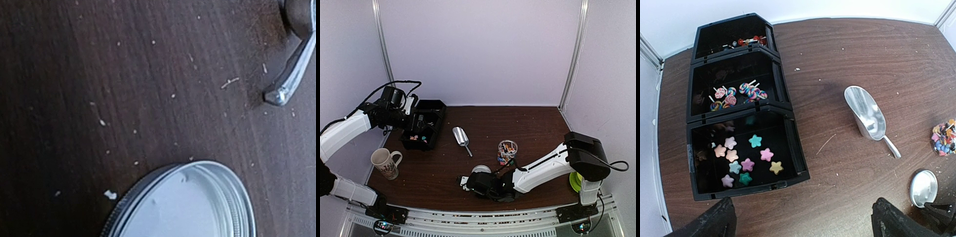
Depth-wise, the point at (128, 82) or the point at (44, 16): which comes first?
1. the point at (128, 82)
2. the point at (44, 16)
2
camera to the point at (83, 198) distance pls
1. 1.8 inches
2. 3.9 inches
2
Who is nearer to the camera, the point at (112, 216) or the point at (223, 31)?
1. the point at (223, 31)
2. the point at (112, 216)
2
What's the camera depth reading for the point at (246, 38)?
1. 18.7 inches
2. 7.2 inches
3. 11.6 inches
2
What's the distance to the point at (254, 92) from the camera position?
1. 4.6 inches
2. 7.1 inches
2
